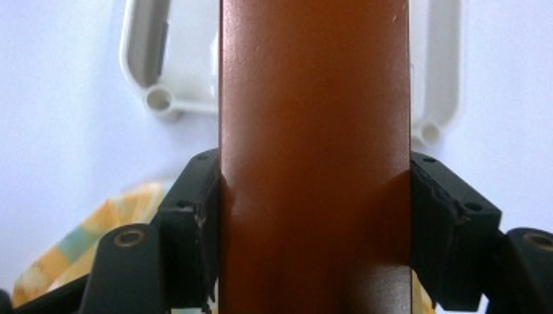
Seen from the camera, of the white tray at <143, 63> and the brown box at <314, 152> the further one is the white tray.
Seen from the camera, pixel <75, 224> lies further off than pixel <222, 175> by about 0.120 metres.
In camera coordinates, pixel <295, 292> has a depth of 0.085 metres.
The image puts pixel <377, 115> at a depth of 0.089 metres.
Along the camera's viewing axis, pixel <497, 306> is 0.069 metres out.
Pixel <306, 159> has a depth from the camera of 0.087 metres.
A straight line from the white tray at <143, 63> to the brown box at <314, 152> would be 0.156 metres long.
